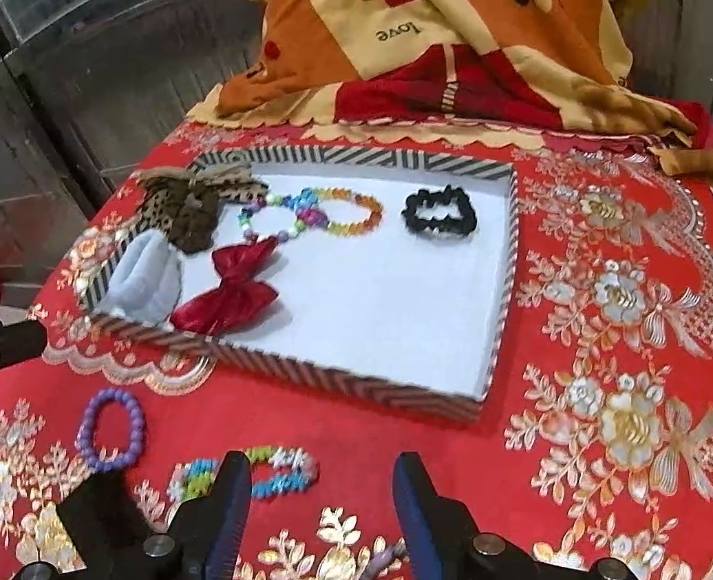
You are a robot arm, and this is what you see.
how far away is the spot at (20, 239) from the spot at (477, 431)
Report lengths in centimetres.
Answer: Straight line: 199.2 centimetres.
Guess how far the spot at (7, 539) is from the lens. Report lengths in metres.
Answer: Around 0.206 metres.
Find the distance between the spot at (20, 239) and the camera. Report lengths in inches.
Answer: About 56.8 inches from the camera.
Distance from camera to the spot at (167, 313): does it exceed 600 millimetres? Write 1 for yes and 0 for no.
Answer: 0
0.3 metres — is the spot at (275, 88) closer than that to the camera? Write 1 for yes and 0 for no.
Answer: 0
